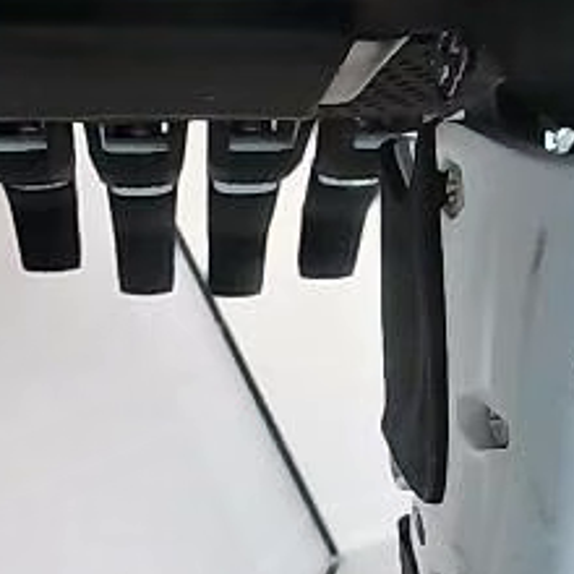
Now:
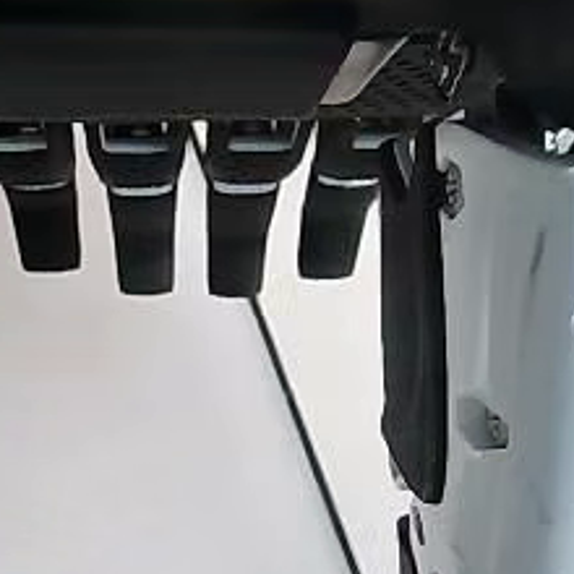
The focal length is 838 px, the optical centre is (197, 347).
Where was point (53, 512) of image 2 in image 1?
out of view
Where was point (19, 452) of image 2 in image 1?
out of view
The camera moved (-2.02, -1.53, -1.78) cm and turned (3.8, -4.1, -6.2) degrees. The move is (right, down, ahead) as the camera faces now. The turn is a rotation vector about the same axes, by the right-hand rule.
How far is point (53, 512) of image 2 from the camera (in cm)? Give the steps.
In image 1: out of view, so can't triangulate
Depth by eye ≈ 98.7 cm
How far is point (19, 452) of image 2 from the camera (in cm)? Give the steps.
In image 1: out of view, so can't triangulate
Depth by eye ≈ 97.4 cm
